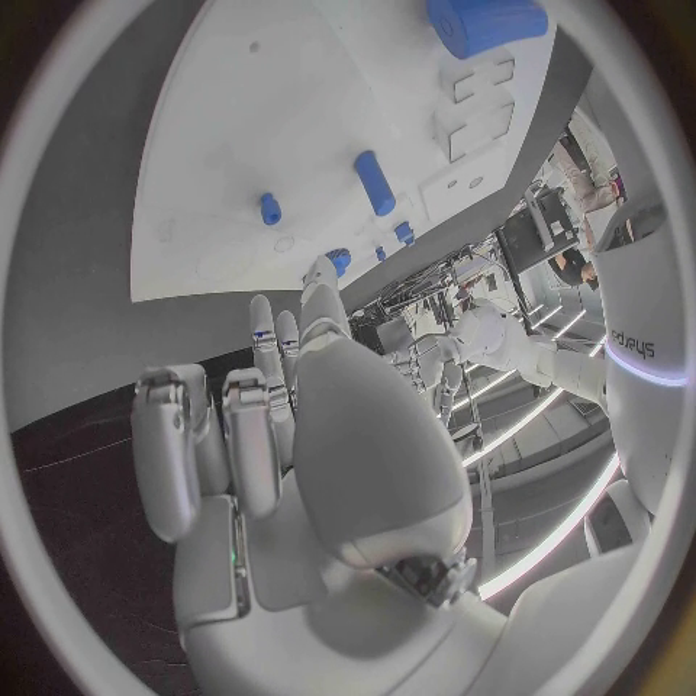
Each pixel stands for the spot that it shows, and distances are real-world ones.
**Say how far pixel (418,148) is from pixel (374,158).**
It's about 52 mm.

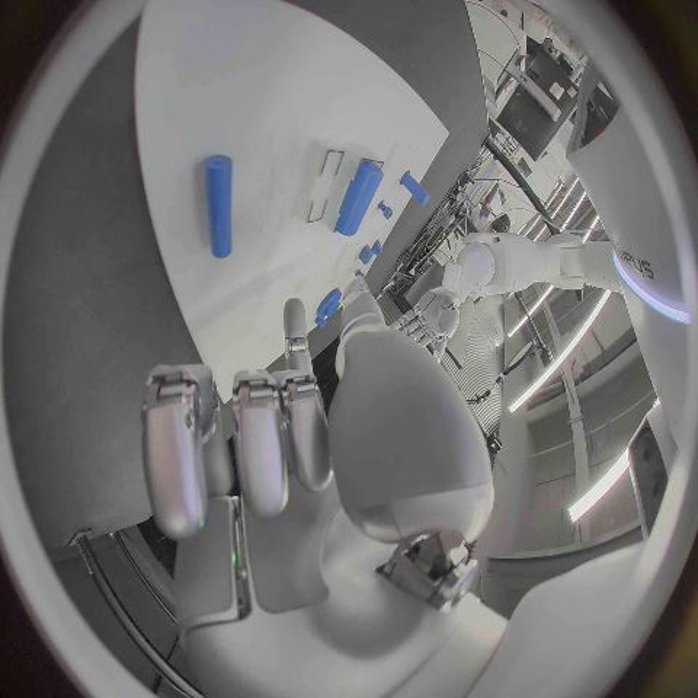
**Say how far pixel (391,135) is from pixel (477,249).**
It's about 278 mm.

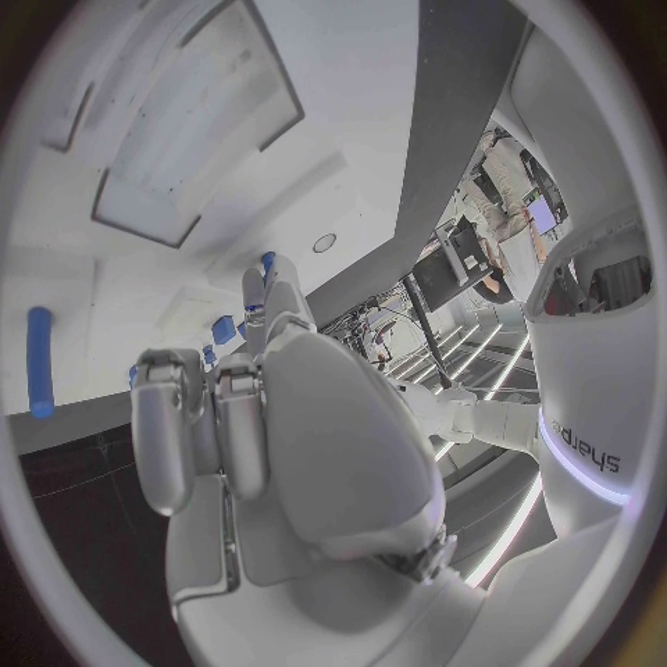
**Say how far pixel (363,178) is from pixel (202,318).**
It's about 164 mm.

